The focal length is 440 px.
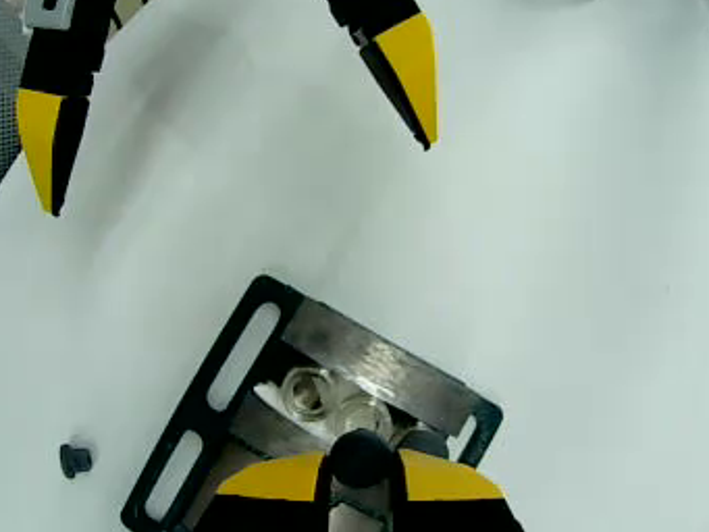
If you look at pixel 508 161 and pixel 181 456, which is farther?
pixel 508 161

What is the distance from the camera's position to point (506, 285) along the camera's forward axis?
0.710 ft

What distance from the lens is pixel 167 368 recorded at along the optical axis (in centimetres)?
19.7

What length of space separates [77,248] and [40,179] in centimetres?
8.8

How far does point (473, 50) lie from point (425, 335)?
7.00 inches

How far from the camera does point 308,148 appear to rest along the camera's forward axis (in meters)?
0.225

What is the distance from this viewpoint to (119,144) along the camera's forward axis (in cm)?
22.0

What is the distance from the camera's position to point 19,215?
0.207 meters

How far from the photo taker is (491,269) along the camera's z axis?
0.714 ft

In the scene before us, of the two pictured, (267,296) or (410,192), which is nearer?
(267,296)

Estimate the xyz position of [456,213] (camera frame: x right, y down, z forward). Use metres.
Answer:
(0.053, -0.027, 0.223)

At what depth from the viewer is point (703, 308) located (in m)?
0.222

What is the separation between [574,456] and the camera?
7.86 inches

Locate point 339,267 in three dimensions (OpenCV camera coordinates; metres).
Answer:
(-0.007, 0.001, 0.213)

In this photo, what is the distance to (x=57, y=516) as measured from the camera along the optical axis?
6.82 inches

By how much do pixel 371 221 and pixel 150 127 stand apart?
0.447 ft

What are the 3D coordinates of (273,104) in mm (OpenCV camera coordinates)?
(-45, -89, 230)

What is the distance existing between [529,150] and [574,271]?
74 mm

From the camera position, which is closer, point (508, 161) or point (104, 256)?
point (104, 256)

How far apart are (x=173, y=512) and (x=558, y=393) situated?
0.201 metres

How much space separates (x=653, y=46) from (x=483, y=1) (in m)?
0.156
